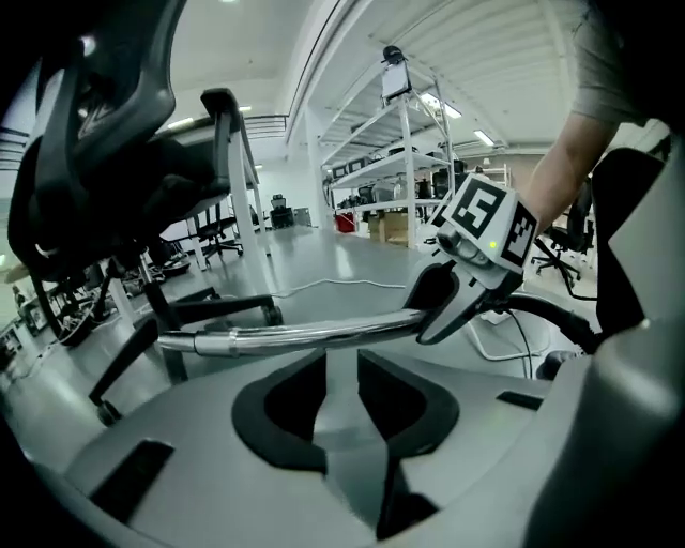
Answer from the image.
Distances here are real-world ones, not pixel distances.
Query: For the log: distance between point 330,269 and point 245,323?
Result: 24.2 inches.
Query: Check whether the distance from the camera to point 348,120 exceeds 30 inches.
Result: Yes.
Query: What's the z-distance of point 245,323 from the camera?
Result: 21.3 inches.
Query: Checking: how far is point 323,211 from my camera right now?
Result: 114.5 inches.
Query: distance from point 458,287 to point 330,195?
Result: 112.5 inches.
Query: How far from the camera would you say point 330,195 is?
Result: 104.7 inches.
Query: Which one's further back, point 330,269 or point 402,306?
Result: Point 330,269.
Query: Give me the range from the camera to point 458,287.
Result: 6.2 inches.
